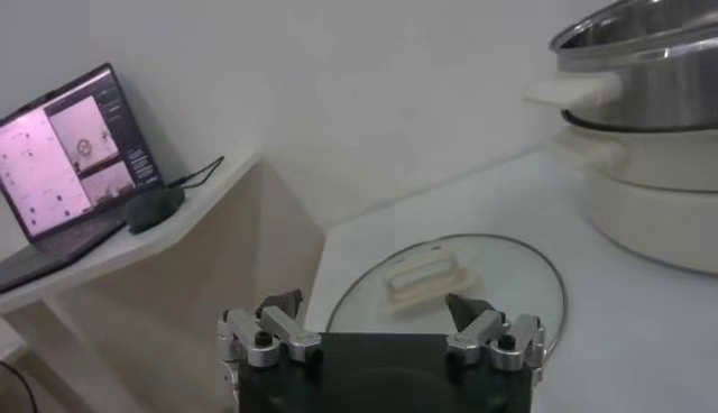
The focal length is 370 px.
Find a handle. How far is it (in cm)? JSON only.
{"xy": [577, 91], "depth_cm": 31.0}
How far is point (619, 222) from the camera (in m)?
0.377
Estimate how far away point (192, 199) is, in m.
0.552
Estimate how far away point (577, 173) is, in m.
0.554
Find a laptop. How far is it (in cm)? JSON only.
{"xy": [79, 165], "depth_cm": 70.3}
